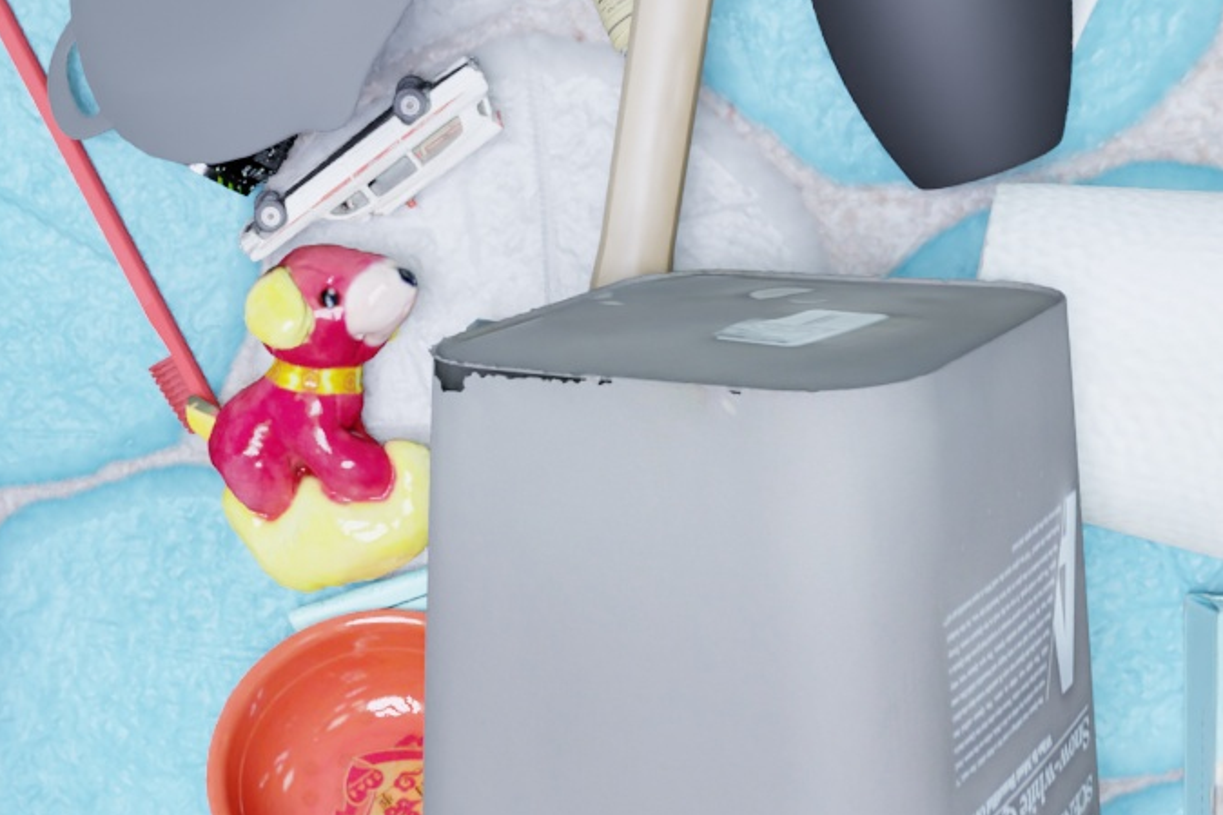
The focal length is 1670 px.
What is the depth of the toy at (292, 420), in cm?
64.5
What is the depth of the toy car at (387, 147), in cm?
64.0
